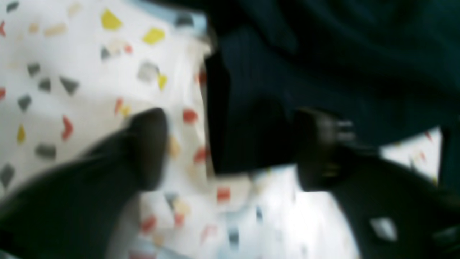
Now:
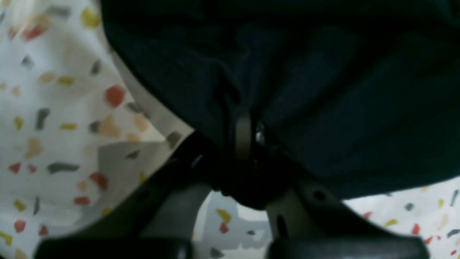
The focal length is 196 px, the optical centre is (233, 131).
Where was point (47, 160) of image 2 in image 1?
out of view
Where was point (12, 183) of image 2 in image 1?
out of view
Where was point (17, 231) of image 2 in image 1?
out of view
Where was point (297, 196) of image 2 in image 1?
on the gripper
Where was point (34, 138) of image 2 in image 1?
out of view
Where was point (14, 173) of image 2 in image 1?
out of view
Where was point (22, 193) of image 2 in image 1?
out of view
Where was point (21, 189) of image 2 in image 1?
out of view
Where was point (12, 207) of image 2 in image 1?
out of view
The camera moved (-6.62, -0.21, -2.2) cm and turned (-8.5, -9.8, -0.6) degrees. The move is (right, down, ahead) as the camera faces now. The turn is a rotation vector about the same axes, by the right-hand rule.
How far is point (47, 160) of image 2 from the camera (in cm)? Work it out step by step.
Match in image 1: out of view, so can't triangulate
Estimated depth ≈ 13.0 cm
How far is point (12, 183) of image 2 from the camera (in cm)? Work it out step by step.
Match in image 1: out of view, so can't triangulate
Estimated depth ≈ 12.8 cm
